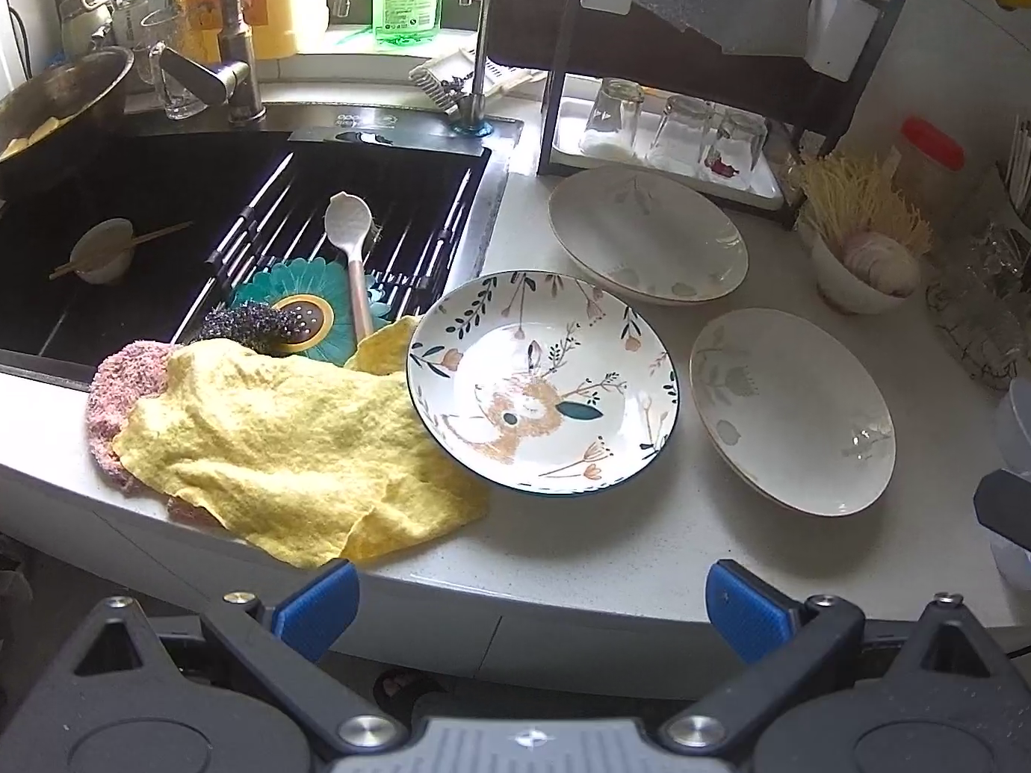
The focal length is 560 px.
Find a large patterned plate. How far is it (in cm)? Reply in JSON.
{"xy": [536, 376], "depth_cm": 39.4}
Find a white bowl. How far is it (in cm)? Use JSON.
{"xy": [109, 234], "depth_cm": 62.9}
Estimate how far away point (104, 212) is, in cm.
62.5
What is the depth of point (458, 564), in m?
0.328
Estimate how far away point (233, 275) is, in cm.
49.0
